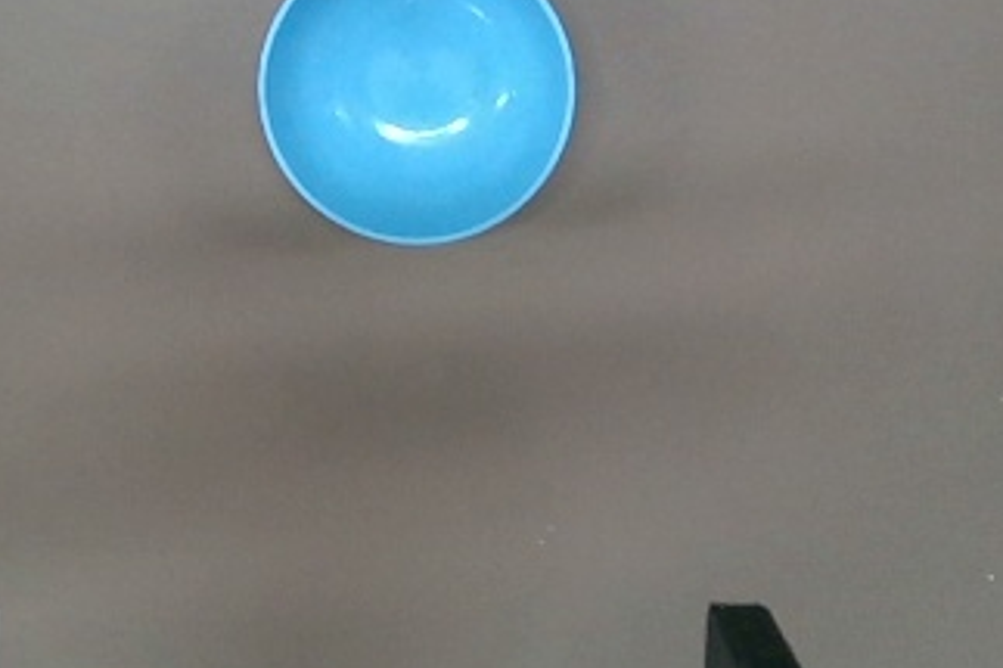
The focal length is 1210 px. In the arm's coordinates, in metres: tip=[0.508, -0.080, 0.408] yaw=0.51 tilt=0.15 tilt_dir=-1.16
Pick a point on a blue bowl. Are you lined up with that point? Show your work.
Blue bowl: at (417, 66)
Spot straight below the gripper: (421, 106)
Gap right in the picture ≈ -0.001 m
Gap up in the picture ≈ 0.019 m
Picture right, in the arm's axes = (cos(yaw), sin(yaw)) = (cos(0.51), sin(0.51)) = (0.873, 0.488)
Picture up, in the arm's axes = (-sin(yaw), cos(yaw)) = (-0.488, 0.873)
Move = gap right × picture right + gap up × picture up = -0.001 × (0.873, 0.488) + 0.019 × (-0.488, 0.873) = (-0.010, 0.016) m
Target = tip + move = (0.508, -0.080) + (-0.010, 0.016) = (0.498, -0.064) m
Distance to move = √((-0.010)² + 0.016²) = 0.019 m
Lined up (within 0.02 m)? 0.019 < 0.02, so yes
